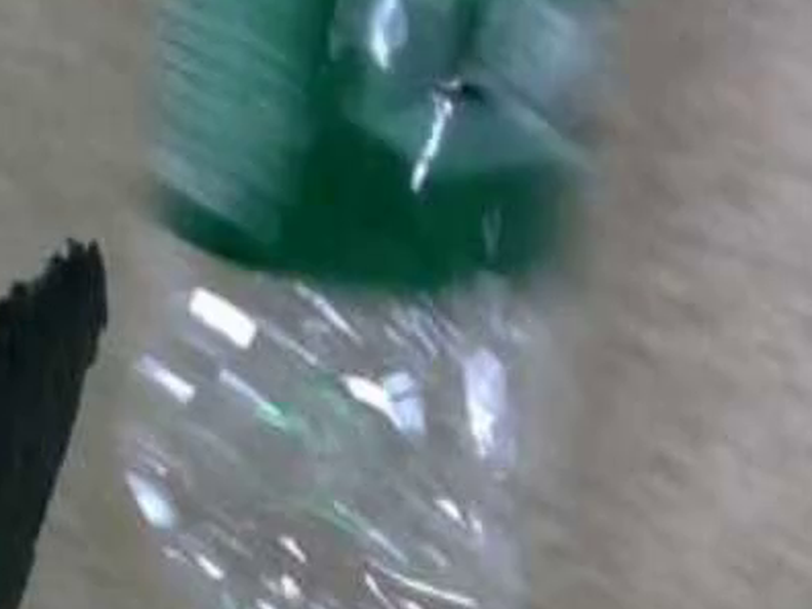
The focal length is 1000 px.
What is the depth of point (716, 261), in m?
0.167
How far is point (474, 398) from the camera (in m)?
0.175
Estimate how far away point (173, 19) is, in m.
0.173
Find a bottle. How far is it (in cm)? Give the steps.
Pixel: (388, 7)
Edge pixels: (158, 226), (558, 261)
Apparent size = √((558 − 158)² + (261 − 226)²) = 402 px
Physical size ≈ 7.1 cm
Depth = focal length × physical size ÷ apparent size = 1000 × 7.1 ÷ 402 = 17.7 cm
